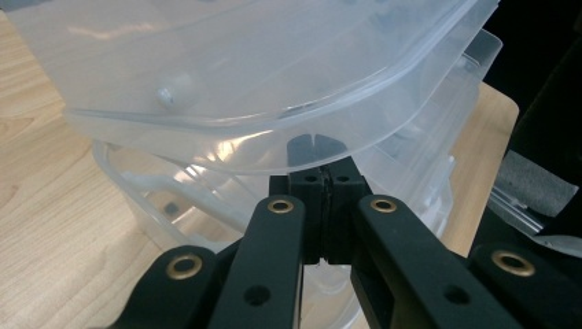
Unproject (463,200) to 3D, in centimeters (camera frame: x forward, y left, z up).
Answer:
(35.2, -20.4, -4.3)

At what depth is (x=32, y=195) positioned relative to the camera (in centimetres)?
24.9

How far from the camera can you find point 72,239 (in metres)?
0.24

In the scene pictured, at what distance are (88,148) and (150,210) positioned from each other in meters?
0.10

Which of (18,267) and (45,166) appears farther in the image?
(45,166)

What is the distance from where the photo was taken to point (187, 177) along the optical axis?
0.29 m

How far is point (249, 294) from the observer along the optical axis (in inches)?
2.06

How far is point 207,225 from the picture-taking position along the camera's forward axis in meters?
0.27

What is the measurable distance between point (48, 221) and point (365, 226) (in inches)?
10.85

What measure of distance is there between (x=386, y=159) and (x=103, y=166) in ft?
0.98

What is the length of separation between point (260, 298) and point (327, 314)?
221 millimetres

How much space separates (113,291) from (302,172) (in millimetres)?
209

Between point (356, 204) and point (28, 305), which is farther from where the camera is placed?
point (28, 305)

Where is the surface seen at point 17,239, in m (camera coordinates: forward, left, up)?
(0.229, 0.212, -0.058)

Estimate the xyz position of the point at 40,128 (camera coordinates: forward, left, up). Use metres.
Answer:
(0.286, 0.242, 0.035)

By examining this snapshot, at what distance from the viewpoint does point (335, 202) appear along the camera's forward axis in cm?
8.6

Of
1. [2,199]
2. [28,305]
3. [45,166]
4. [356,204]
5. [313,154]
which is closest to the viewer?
[356,204]

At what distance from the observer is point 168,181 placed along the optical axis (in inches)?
11.06

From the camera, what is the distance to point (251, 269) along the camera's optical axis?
57 millimetres

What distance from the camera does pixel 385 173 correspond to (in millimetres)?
347

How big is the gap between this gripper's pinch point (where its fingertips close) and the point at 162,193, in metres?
0.21

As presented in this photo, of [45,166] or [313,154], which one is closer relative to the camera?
[313,154]

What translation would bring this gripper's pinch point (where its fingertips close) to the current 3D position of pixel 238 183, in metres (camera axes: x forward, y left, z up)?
(0.188, 0.057, -0.023)

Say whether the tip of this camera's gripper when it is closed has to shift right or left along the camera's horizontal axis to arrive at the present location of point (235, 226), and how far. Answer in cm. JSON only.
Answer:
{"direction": "left", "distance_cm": 5.5}

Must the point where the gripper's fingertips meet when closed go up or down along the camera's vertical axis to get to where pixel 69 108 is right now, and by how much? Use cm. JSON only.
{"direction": "up", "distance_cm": 5.2}

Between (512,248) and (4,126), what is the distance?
15.23 inches

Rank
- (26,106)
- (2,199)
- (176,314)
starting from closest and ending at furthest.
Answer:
(176,314) → (2,199) → (26,106)
